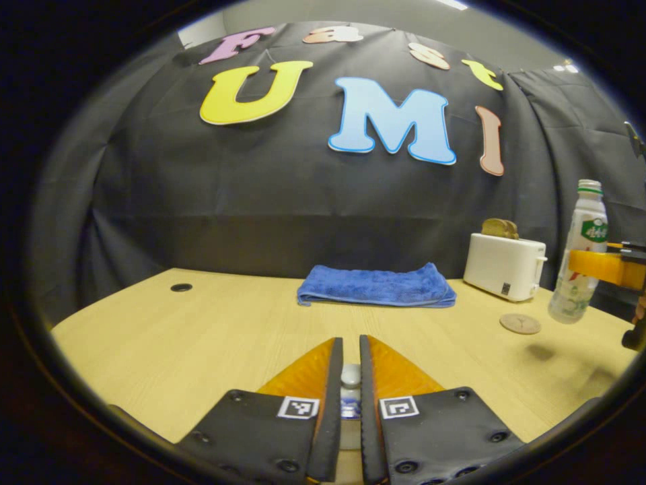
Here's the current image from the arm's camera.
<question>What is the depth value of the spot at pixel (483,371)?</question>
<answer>16.6 cm</answer>
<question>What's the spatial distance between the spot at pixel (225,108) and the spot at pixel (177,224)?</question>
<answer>41.7 cm</answer>
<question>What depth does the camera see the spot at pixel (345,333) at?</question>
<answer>30.6 cm</answer>
